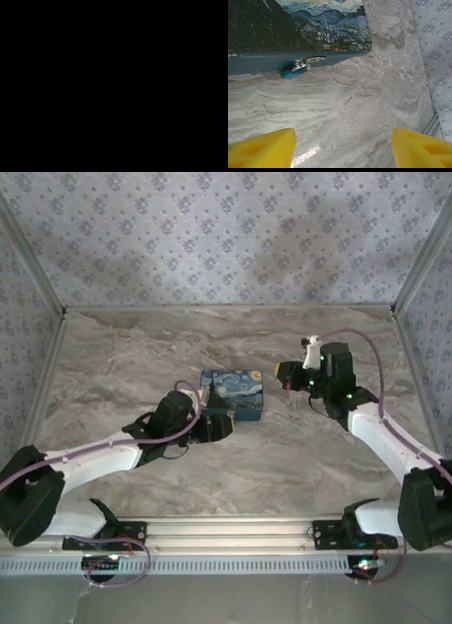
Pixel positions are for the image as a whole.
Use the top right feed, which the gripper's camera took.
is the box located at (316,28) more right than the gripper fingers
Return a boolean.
false
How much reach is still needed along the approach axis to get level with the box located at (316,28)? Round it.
6 cm
